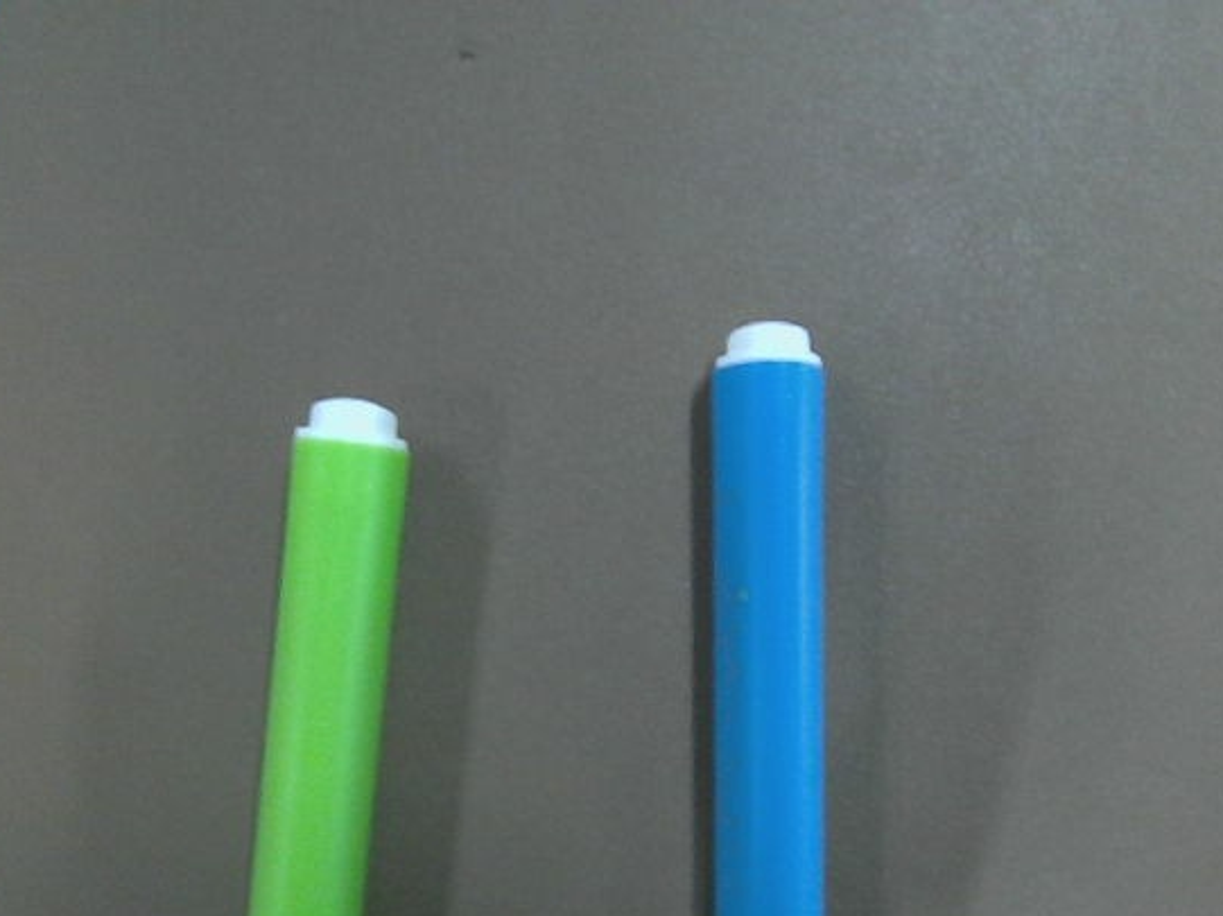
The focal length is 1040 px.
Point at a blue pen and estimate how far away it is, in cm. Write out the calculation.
Pixel: (772, 372)
Edges: (716, 703), (822, 703)
Apparent span = 822 - 716 = 106 px
Real span ≈ 1.5 cm
Depth = focal length * real span / apparent span = 1040 * 1.5 / 106 = 14.7 cm
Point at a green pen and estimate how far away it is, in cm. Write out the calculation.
Pixel: (349, 453)
Edges: (267, 739), (377, 750)
Apparent span = sqrt((377 - 267)^2 + (750 - 739)^2) = 111 px
Real span ≈ 1.5 cm
Depth = focal length * real span / apparent span = 1040 * 1.5 / 111 = 14.1 cm
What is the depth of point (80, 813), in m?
0.153
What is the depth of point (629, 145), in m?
0.157
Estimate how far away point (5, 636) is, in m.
0.153
